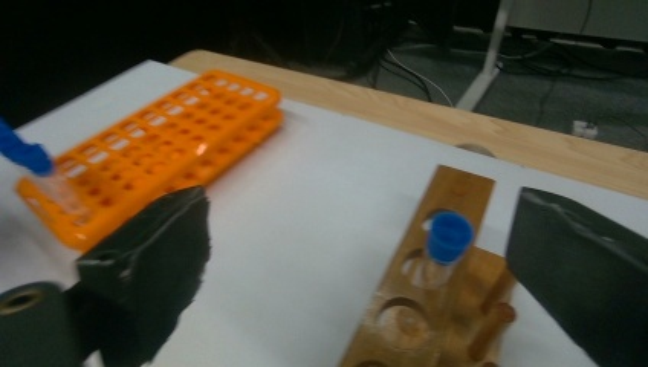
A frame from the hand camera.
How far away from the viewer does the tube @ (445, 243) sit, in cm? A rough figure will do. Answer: 12
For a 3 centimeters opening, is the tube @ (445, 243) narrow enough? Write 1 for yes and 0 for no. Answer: 1
